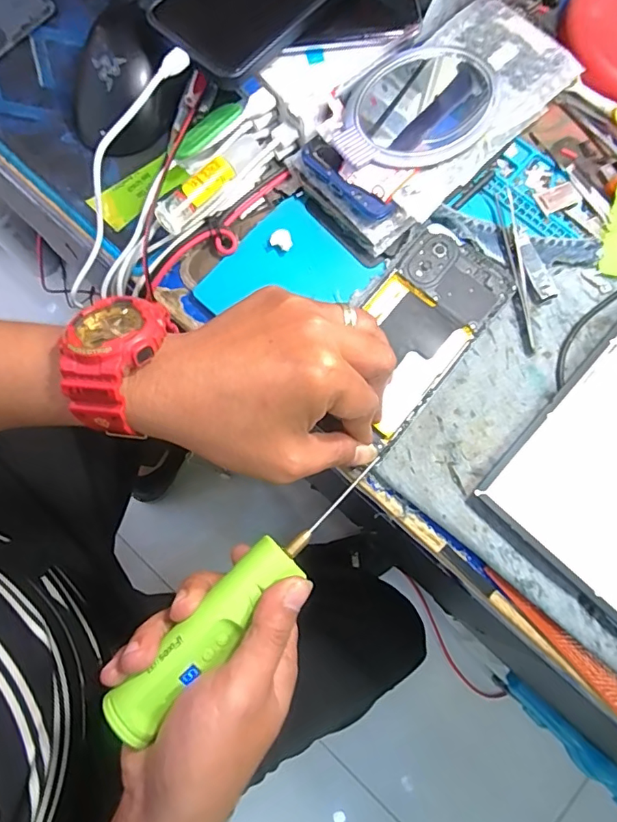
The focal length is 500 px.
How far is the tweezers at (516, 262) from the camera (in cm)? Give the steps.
Edge pixels: (506, 195), (534, 354)
Physical span across the view ≈ 11.1 cm
Apparent span = √((534 - 506)² + (354 - 195)²) = 161 px
Depth = focal length · physical span / apparent span = 500 · 11.1 / 161 = 34.5 cm
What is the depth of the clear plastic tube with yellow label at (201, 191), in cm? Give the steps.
Edge pixels: (161, 226), (254, 136)
Physical span across the view ≈ 8.6 cm
Apparent span = √((254 - 161)² + (226 - 136)²) = 129 px
Depth = focal length · physical span / apparent span = 500 · 8.6 / 129 = 33.3 cm
